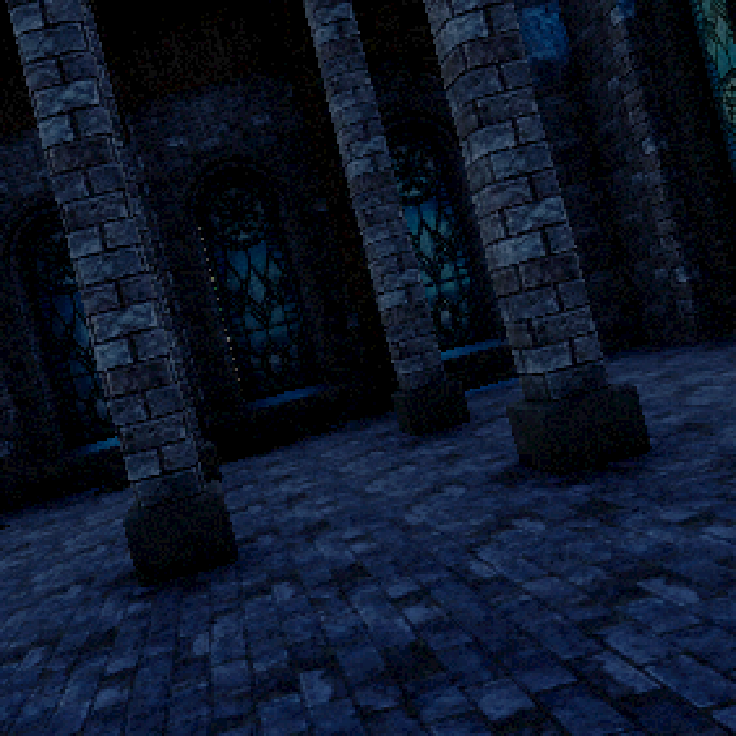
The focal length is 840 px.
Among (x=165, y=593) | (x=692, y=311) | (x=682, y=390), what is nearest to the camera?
(x=165, y=593)

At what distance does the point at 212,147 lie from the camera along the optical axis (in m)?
13.4

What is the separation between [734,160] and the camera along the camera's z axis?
12.2 metres

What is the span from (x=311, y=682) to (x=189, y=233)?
34.8 ft

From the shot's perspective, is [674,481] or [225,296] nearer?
[674,481]

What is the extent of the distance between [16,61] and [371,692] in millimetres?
12731

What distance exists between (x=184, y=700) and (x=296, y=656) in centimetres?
54

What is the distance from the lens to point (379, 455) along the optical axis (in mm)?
9295

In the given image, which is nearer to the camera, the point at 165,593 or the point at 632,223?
the point at 165,593

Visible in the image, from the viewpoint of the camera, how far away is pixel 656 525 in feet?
15.0

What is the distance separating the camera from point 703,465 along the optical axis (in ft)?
18.5

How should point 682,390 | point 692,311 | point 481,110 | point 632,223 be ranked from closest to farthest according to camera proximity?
1. point 481,110
2. point 682,390
3. point 692,311
4. point 632,223

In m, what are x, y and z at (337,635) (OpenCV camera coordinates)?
(-0.16, 1.25, 3.91)

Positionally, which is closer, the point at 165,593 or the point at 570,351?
the point at 165,593

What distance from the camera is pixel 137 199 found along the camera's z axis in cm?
964

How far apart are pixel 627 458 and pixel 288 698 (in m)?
3.75

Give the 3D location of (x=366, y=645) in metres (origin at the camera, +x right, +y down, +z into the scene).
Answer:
(-0.03, 1.22, 3.71)

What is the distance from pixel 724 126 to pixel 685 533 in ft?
30.9

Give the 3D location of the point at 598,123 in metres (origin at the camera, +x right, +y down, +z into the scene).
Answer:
(3.59, -3.95, 14.36)

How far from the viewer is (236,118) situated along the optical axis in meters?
13.5

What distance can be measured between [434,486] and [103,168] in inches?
140

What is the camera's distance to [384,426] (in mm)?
11910

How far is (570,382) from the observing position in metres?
6.33
